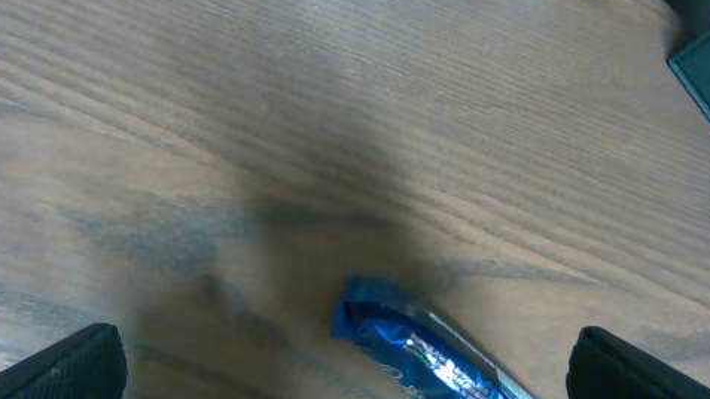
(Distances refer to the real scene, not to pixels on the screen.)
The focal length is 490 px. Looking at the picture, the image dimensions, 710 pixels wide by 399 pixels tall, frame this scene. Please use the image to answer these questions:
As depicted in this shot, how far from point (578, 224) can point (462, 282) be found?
0.239 feet

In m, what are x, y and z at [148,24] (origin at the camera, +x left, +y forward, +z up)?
(0.096, 0.217, 0.081)

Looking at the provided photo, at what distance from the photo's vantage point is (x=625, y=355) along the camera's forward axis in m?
0.080

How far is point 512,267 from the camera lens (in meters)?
0.224

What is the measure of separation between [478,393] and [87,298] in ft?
0.478

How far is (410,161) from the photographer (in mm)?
229

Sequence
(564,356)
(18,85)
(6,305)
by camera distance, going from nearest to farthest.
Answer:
(6,305)
(18,85)
(564,356)

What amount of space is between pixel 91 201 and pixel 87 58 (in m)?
0.066

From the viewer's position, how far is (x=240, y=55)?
22.4cm

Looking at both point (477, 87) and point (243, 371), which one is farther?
point (477, 87)

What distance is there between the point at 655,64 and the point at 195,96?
27.3 cm

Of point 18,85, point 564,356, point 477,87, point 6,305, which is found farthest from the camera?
point 477,87

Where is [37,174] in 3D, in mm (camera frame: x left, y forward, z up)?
(123, 183, 9)

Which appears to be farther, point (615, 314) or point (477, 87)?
point (477, 87)

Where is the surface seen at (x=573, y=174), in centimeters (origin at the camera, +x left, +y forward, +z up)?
(-11.3, 25.2, 1.3)

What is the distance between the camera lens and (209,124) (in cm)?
20.9

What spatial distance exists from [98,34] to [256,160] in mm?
91

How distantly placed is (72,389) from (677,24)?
38.2 cm

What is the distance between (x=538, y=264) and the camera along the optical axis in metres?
0.228

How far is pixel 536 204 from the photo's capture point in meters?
0.239

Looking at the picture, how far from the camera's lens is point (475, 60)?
26.1 centimetres

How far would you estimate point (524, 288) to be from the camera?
22.2cm
